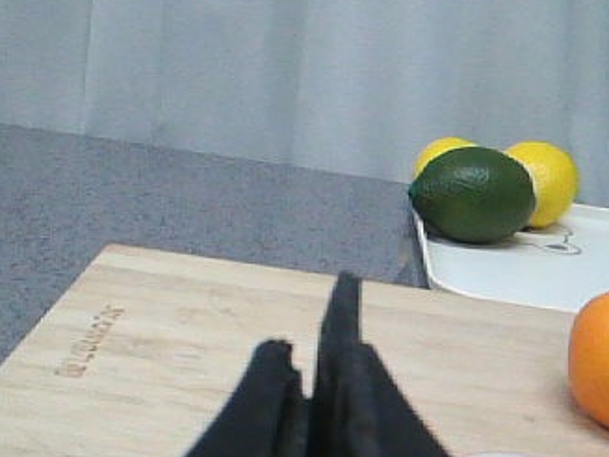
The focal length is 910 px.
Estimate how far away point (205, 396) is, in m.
0.339
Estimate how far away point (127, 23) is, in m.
0.775
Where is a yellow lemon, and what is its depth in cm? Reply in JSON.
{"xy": [552, 168], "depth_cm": 67.3}
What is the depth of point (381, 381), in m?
0.105
